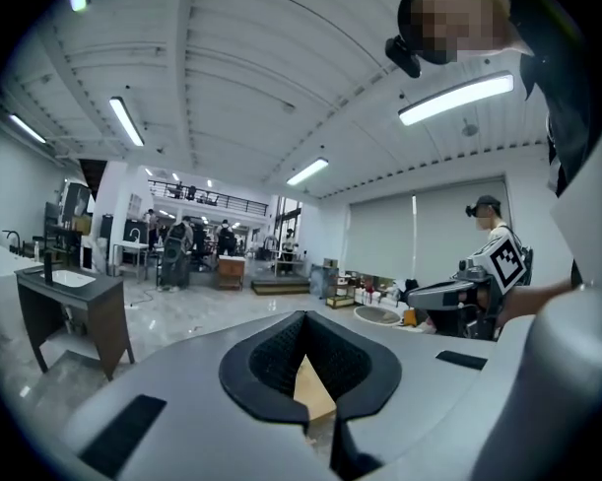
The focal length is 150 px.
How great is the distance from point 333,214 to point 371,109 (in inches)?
119.11

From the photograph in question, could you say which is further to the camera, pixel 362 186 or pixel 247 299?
pixel 362 186

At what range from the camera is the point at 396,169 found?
2.434 meters

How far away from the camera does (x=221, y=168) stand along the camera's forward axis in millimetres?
3149

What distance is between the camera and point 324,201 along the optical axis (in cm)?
456.6

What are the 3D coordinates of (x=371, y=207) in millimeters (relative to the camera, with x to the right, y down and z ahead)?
(1738, -809, 3412)

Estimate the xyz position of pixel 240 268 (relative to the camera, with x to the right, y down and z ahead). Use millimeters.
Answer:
(-1392, 654, 3295)

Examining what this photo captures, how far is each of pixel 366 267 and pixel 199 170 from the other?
4.637 metres

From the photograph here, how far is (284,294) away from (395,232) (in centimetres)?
294.5

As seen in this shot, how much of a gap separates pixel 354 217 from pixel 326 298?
85.78 inches

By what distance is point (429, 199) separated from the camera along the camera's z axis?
230.4 cm

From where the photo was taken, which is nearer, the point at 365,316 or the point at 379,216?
the point at 365,316

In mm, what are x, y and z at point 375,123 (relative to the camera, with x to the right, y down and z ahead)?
(973, -1521, 1522)

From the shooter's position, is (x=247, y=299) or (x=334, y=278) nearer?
(x=247, y=299)

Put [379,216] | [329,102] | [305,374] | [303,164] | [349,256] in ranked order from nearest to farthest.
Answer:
1. [305,374]
2. [329,102]
3. [303,164]
4. [379,216]
5. [349,256]

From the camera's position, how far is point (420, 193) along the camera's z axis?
246.0cm

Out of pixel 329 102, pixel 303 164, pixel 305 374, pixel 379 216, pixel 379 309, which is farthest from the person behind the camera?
pixel 379 216

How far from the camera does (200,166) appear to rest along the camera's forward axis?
9.774 ft

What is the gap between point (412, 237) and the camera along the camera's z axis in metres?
2.564

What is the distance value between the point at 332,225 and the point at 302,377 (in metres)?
3.874

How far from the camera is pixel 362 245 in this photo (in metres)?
3.518

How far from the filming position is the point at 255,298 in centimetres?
300.2

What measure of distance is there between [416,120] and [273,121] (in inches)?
69.93
